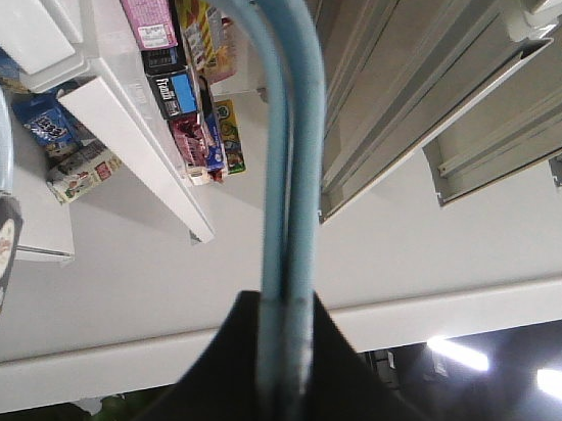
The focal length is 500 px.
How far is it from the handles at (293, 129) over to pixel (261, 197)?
roughly 1220 mm

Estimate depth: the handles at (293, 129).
roughly 90 mm

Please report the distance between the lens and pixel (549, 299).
roughly 1423 mm

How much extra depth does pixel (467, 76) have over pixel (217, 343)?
roughly 309 mm

